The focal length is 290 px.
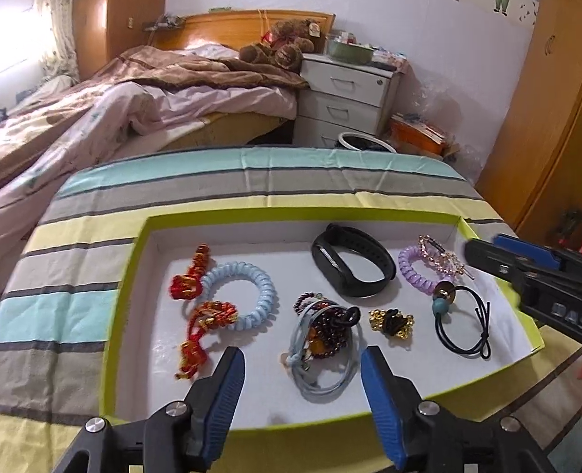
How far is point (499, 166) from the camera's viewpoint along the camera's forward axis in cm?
109.4

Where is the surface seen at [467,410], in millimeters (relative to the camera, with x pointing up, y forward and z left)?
(-108, 133, -114)

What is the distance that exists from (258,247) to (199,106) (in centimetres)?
77.9

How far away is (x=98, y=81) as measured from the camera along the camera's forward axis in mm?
1362

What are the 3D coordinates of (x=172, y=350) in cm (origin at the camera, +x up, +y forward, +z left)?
(-6.6, 15.2, 7.2)

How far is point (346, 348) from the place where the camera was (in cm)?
16.1

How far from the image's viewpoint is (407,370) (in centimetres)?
15.3

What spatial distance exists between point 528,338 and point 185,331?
246 millimetres

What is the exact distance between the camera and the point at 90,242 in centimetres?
21.5

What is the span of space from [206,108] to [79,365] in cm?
86.8

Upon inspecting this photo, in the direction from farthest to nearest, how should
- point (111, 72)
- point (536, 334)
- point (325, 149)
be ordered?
point (111, 72) → point (325, 149) → point (536, 334)

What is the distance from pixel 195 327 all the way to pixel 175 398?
43 millimetres

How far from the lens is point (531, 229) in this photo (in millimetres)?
720

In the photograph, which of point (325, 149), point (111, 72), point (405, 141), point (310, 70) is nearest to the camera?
point (325, 149)

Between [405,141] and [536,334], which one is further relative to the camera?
[405,141]

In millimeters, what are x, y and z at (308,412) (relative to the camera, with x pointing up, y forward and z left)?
(-93, 131, -8)

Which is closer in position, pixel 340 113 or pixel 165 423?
pixel 165 423

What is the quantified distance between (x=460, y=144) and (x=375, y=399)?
5.569ft

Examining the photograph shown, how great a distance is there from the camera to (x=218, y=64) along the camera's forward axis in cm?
110.9

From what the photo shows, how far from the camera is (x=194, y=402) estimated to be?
2.95 inches

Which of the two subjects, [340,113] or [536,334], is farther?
[340,113]

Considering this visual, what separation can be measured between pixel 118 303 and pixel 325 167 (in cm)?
27.6

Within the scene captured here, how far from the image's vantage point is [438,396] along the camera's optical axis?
115 millimetres
